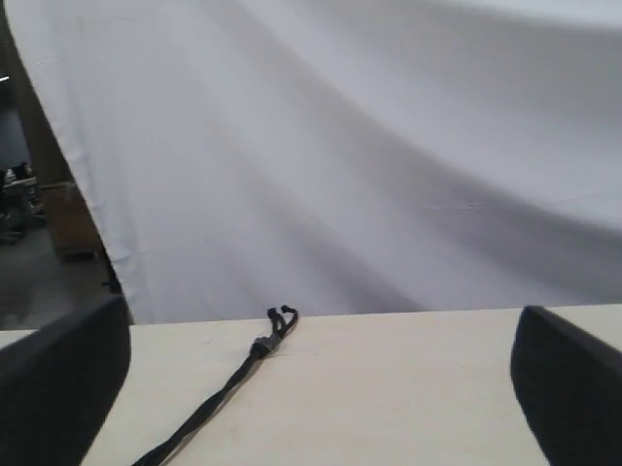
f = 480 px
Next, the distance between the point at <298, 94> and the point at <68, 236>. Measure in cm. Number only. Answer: 326.3
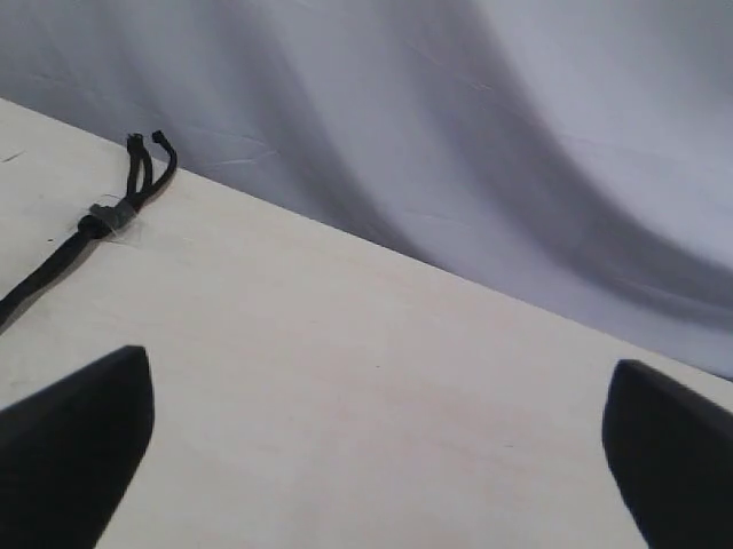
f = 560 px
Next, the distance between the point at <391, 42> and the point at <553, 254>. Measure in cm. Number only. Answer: 43.9
